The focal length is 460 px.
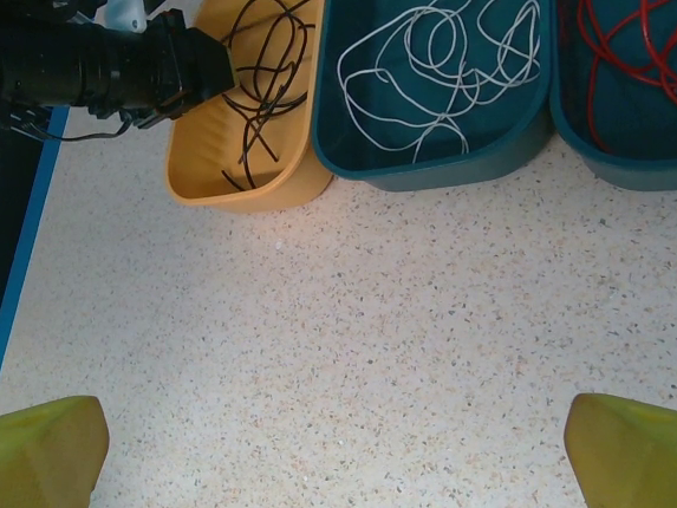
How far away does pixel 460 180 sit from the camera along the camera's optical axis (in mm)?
316

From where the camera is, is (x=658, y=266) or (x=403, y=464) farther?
(x=403, y=464)

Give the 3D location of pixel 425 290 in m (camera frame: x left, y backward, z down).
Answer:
(-0.063, -0.337, 0.026)

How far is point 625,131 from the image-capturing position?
292 mm

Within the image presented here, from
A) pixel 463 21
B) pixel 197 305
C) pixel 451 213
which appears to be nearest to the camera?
pixel 451 213

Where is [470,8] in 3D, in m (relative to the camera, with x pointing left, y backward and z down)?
(-0.106, -0.368, -0.197)

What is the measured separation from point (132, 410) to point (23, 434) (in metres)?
0.440

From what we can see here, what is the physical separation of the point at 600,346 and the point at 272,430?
0.808 feet

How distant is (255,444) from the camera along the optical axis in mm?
378

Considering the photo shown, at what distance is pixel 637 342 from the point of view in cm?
26.5

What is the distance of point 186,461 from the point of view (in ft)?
1.349

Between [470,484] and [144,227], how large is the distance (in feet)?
1.394

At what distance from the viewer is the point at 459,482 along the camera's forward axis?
294mm

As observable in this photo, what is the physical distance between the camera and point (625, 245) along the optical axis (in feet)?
0.917

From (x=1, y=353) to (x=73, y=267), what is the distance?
0.638 ft

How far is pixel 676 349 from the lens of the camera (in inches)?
10.05

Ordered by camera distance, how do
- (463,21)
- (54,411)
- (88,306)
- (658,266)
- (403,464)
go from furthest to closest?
(88,306) > (463,21) > (403,464) > (658,266) > (54,411)

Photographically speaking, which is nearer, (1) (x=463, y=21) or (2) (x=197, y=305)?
(1) (x=463, y=21)

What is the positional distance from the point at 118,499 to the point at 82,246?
12.22 inches

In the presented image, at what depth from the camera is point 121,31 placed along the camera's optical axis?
0.330 meters

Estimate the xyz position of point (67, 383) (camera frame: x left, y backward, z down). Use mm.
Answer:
(316, -530, 151)

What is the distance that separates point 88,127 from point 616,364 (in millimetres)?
701

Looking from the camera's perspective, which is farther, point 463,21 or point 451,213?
point 463,21
